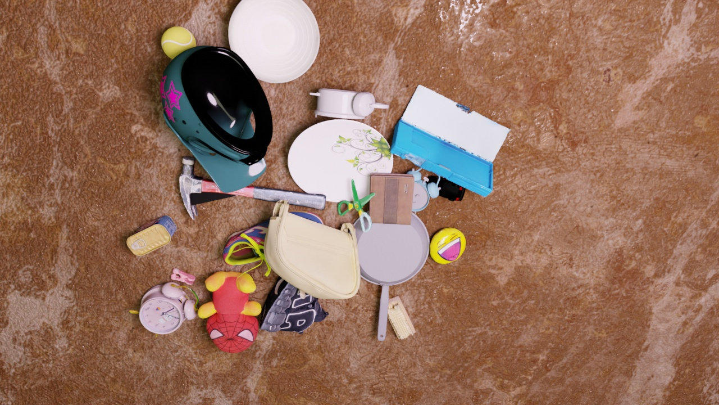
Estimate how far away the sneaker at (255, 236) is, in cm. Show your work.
Opposite edges: (223, 259), (321, 219)
Actual span parallel to the image plane ≈ 24.5 cm
Span in the image = sqrt((321 - 223)^2 + (259 - 219)^2) = 106 px
Focal length ≈ 520 px
Depth = focal length * actual span / span in the image = 520 * 24.5 / 106 = 120.2 cm
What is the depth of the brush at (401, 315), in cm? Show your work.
Opposite edges: (389, 299), (407, 337)
Actual span parallel to the image plane ≈ 10.8 cm
Span in the image = sqrt((407 - 389)^2 + (337 - 299)^2) = 42 px
Depth = focal length * actual span / span in the image = 520 * 10.8 / 42 = 133.7 cm
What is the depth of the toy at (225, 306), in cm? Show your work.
Opposite edges: (229, 271), (229, 353)
Actual span parallel to the image plane ≈ 19.8 cm
Span in the image = 353 - 271 = 82 px
Depth = focal length * actual span / span in the image = 520 * 19.8 / 82 = 125.6 cm
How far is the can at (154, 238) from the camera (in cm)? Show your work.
Opposite edges: (128, 248), (175, 224)
Actual span parallel to the image plane ≈ 12.1 cm
Span in the image = sqrt((175 - 128)^2 + (248 - 224)^2) = 53 px
Depth = focal length * actual span / span in the image = 520 * 12.1 / 53 = 118.7 cm
